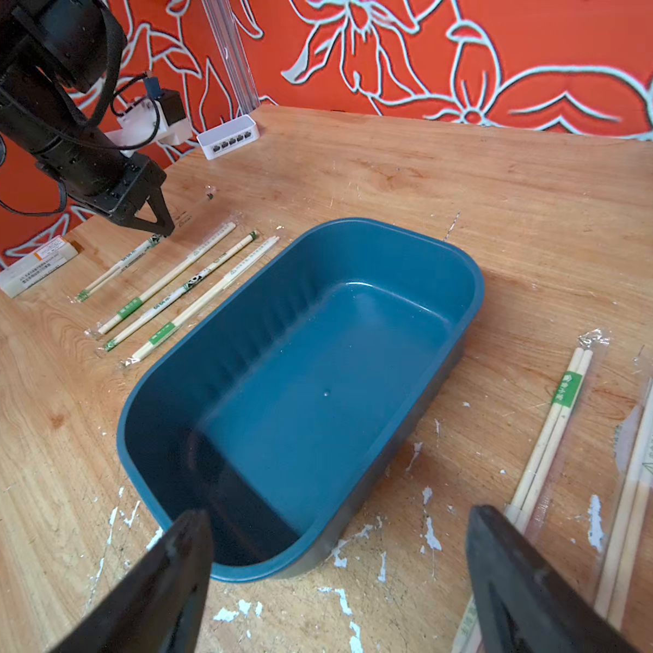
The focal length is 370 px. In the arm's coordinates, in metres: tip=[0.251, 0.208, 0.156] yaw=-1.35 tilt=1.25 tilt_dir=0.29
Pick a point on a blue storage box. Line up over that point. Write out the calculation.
Blue storage box: at (271, 416)
Spot straight below the gripper: (392, 619)
Offset right in the image ≈ -0.082 m
Offset up in the image ≈ 0.119 m
Image right, in the arm's axes = (cos(yaw), sin(yaw)) = (cos(-1.35), sin(-1.35)) = (0.219, -0.976)
Image up, in the arm's axes = (-sin(yaw), cos(yaw)) = (0.976, 0.219)
Move = offset right × image right + offset up × image up = -0.082 × (0.219, -0.976) + 0.119 × (0.976, 0.219) = (0.098, 0.106) m
New position = tip + move = (0.251, 0.208) + (0.098, 0.106) = (0.349, 0.314) m
Distance to move = √(0.098² + 0.106²) = 0.144 m
Lined up already (within 0.02 m)? 0.144 ≥ 0.02, so no
